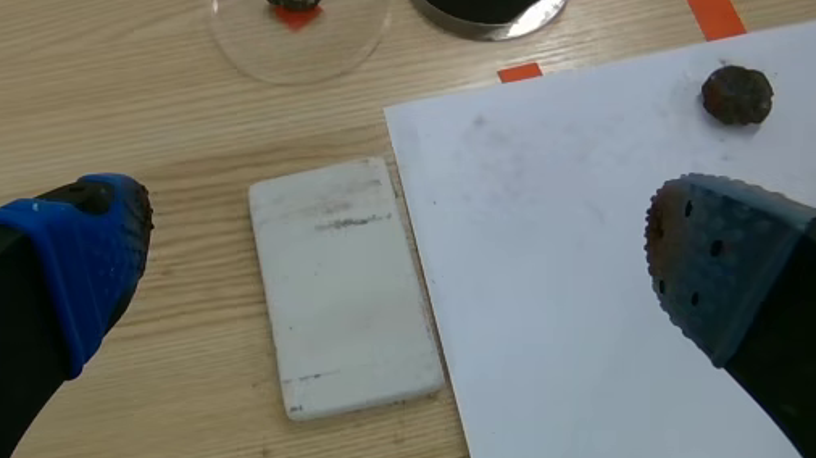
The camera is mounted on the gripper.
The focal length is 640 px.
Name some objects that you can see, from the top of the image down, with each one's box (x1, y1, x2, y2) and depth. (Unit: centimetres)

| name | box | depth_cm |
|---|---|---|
| orange tape strip | [498, 63, 542, 84] | 30.1 |
| dark rock | [702, 65, 774, 126] | 27.2 |

